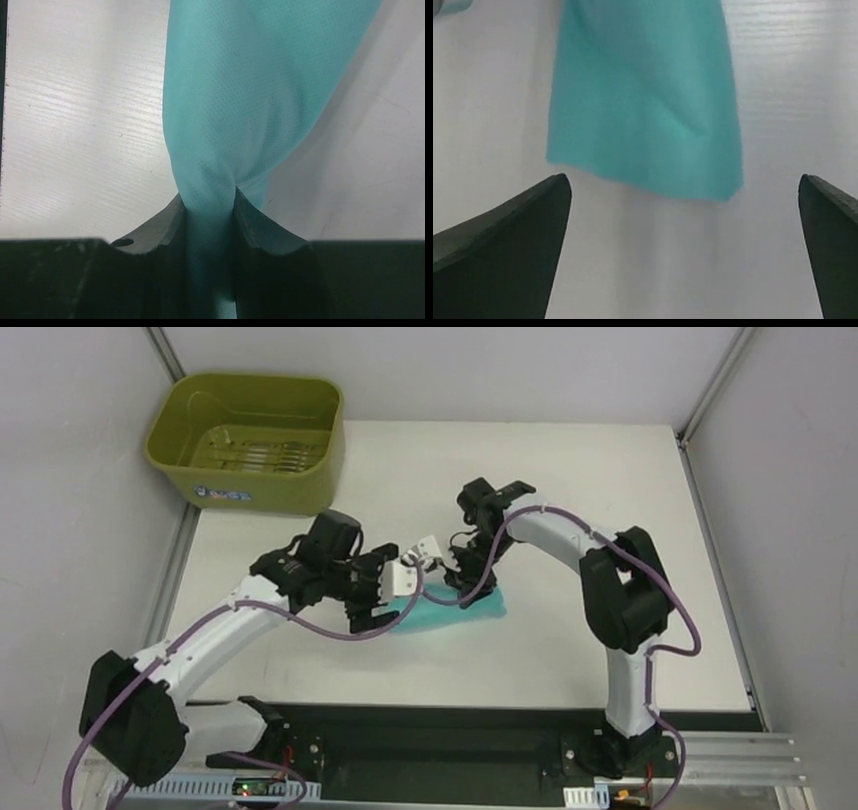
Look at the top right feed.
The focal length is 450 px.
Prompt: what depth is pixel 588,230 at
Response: Approximately 11.7 inches.

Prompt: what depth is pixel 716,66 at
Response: Approximately 9.3 inches.

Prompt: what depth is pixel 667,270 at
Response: Approximately 11.3 inches.

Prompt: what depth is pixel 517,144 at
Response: Approximately 11.8 inches.

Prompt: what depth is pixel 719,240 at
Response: Approximately 10.7 inches.

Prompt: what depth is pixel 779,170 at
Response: Approximately 10.0 inches.

